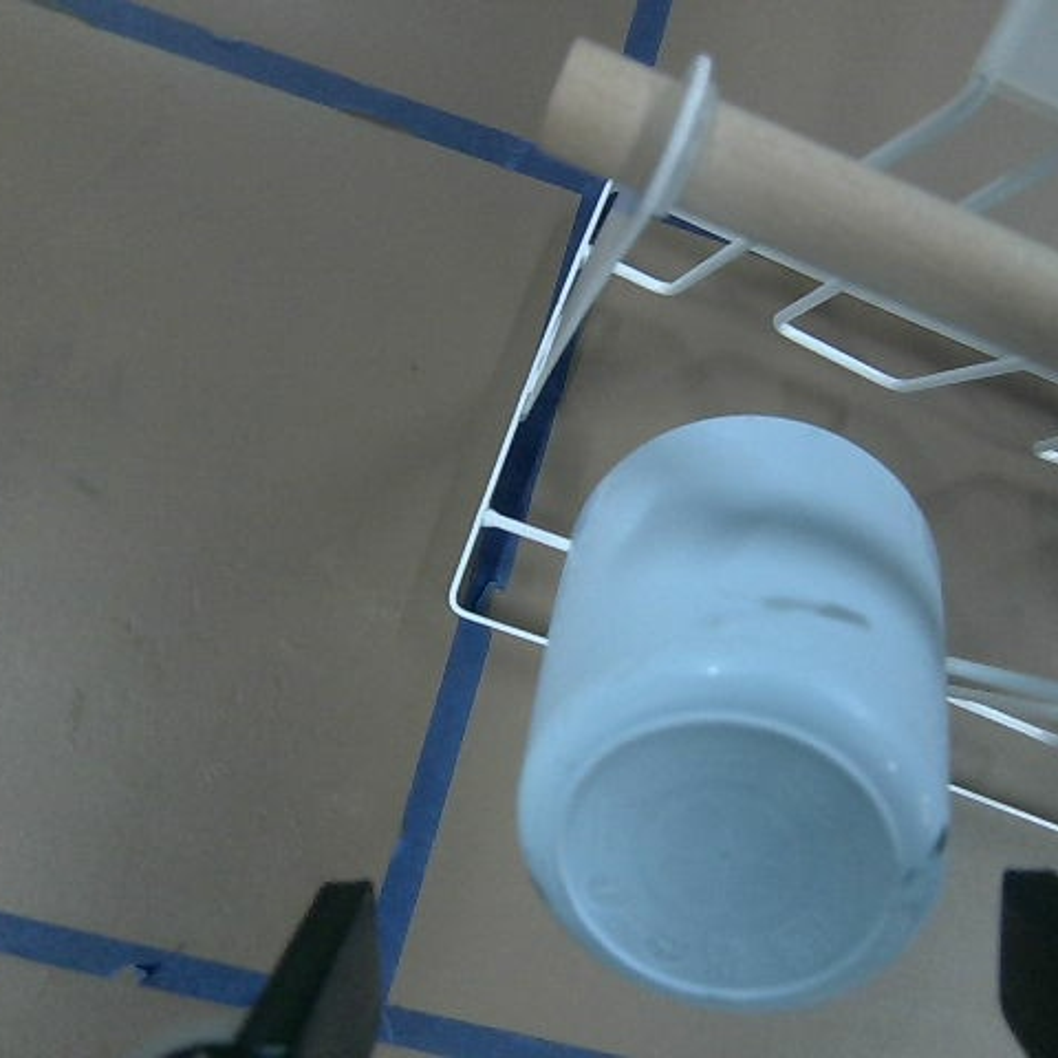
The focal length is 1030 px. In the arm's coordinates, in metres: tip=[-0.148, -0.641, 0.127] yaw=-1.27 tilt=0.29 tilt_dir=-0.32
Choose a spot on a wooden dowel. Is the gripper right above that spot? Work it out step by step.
Wooden dowel: pixel (957, 221)
Going straight down, the gripper lands at: (681, 898)
Gap right in the image ~ 0.022 m
Gap up in the image ~ 0.088 m
Image right, in the arm's axes = (cos(yaw), sin(yaw)) = (cos(-1.27), sin(-1.27)) = (0.296, -0.955)
Image up, in the arm's axes = (-sin(yaw), cos(yaw)) = (0.955, 0.296)
Move = gap right * image right + gap up * image up = 0.022 * (0.296, -0.955) + 0.088 * (0.955, 0.296) = (0.091, 0.005) m
Target = tip + move = (-0.148, -0.641) + (0.091, 0.005) = (-0.057, -0.636) m
Distance to move = sqrt(0.091**2 + 0.005**2) = 0.091 m
Lined up (within 0.02 m)? 0.091 >= 0.02, so no
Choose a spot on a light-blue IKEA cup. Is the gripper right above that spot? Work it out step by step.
Light-blue IKEA cup: pixel (746, 730)
Going straight down, the gripper lands at: (681, 898)
Gap right in the image ~ 0.000 m
Gap up in the image ~ 0.028 m
Image right, in the arm's axes = (cos(yaw), sin(yaw)) = (cos(-1.27), sin(-1.27)) = (0.296, -0.955)
Image up, in the arm's axes = (-sin(yaw), cos(yaw)) = (0.955, 0.296)
Move = gap right * image right + gap up * image up = 0.000 * (0.296, -0.955) + 0.028 * (0.955, 0.296) = (0.027, 0.008) m
Target = tip + move = (-0.148, -0.641) + (0.027, 0.008) = (-0.121, -0.633) m
Distance to move = sqrt(0.027**2 + 0.008**2) = 0.028 m
Lined up (within 0.02 m)? 0.028 >= 0.02, so no
